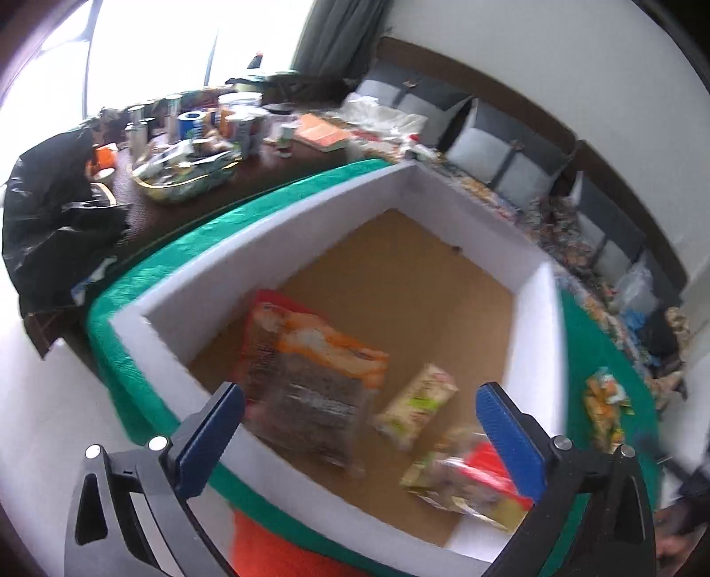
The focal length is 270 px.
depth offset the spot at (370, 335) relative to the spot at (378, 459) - 3.1 in
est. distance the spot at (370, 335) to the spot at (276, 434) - 5.6 in
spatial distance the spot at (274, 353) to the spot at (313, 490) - 4.5 in
